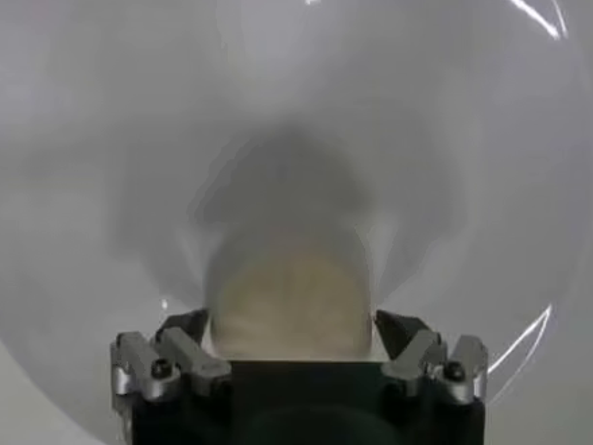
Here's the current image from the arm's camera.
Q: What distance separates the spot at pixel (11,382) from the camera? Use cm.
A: 22.7 cm
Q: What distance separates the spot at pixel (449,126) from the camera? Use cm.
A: 24.5 cm
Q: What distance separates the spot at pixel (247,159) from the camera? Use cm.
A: 23.4 cm
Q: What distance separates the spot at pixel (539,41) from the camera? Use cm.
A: 24.6 cm
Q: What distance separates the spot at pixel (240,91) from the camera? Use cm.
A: 23.1 cm
